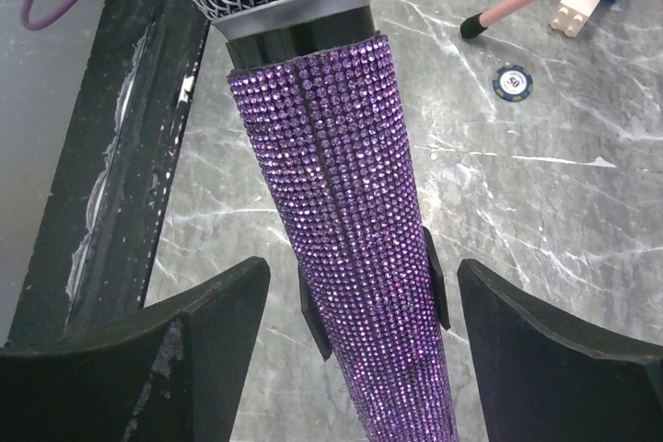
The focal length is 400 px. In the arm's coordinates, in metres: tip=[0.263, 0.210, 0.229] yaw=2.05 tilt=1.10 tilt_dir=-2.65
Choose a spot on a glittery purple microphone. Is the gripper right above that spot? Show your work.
Glittery purple microphone: pixel (312, 77)
Spot straight below the gripper: (360, 269)
Gap right in the picture ≈ -0.006 m
Gap up in the picture ≈ 0.037 m
Picture right, in the arm's axes = (cos(yaw), sin(yaw)) = (cos(2.05), sin(2.05)) = (-0.461, 0.887)
Picture up, in the arm's axes = (-sin(yaw), cos(yaw)) = (-0.887, -0.461)
Move = gap right × picture right + gap up × picture up = -0.006 × (-0.461, 0.887) + 0.037 × (-0.887, -0.461) = (-0.030, -0.022) m
Goal = tip + move = (0.263, 0.210) + (-0.030, -0.022) = (0.233, 0.188) m
Distance to move = √((-0.030)² + (-0.022)²) = 0.037 m
Lined up (within 0.02 m)? 0.037 ≥ 0.02, so no
